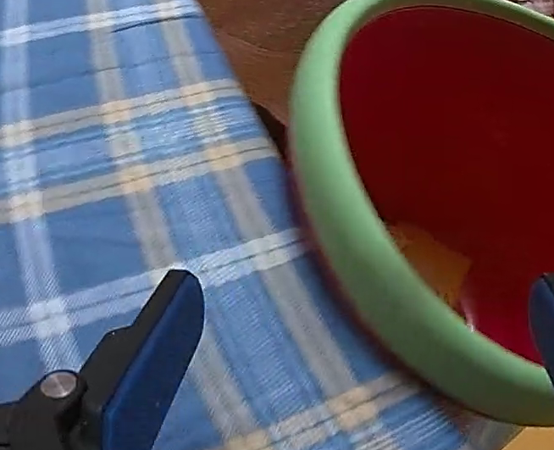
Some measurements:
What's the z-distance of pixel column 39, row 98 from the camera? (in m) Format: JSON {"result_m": 0.219}
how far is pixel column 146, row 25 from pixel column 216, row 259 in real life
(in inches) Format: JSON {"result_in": 5.4}
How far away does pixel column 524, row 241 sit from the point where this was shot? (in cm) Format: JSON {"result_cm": 38.7}
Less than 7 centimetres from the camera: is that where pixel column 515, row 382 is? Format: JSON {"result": false}
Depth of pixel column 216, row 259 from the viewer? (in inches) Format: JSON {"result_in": 7.8}
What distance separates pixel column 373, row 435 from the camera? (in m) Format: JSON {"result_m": 0.170}
